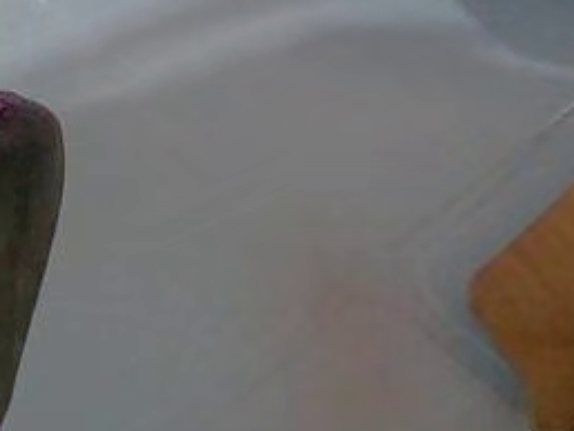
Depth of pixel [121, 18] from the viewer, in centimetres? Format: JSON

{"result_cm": 21.6}

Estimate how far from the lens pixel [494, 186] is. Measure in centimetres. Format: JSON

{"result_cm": 19.4}

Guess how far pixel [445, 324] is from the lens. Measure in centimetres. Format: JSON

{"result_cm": 17.4}

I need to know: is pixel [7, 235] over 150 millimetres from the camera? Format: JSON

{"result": false}

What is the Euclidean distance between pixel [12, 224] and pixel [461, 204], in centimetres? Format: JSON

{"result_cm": 12.1}

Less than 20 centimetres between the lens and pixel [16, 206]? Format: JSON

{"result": true}

